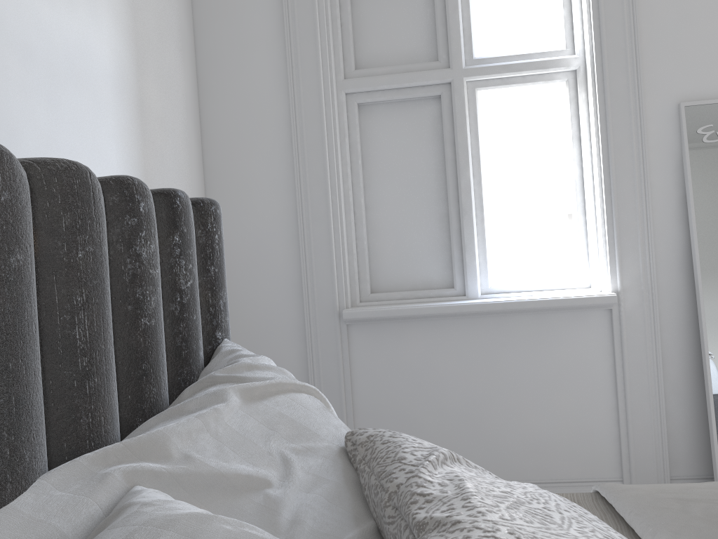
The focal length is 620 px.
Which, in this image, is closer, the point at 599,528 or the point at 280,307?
the point at 599,528

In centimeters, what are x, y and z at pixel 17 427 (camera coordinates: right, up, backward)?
(-36, -17, -65)

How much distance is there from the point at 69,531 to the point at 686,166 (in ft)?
8.14

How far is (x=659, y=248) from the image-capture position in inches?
97.7

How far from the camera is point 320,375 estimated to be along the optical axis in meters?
2.62

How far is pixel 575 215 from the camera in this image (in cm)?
261

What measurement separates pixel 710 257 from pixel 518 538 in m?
2.17

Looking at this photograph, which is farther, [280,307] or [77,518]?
[280,307]

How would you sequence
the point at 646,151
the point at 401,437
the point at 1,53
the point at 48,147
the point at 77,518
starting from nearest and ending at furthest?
the point at 77,518 → the point at 401,437 → the point at 1,53 → the point at 48,147 → the point at 646,151

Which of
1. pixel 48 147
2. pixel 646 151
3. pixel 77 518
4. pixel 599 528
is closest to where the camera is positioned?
pixel 77 518

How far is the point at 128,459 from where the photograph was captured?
767mm

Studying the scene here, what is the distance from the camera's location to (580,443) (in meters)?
2.52

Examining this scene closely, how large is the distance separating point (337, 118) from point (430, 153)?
43 cm

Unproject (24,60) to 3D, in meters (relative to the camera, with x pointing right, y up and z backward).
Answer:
(-0.82, 0.51, -1.52)

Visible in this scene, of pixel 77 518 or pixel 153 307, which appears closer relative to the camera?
pixel 77 518

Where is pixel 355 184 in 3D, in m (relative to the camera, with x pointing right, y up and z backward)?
(-0.01, 0.36, -2.71)

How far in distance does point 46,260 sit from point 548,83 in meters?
2.34

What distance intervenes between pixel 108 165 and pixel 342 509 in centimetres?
142

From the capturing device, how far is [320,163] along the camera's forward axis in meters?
2.61

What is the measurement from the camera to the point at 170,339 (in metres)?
1.08

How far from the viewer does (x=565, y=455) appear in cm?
253

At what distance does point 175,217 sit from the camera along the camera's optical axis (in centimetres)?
111

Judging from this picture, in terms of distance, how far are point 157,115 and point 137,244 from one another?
146 cm
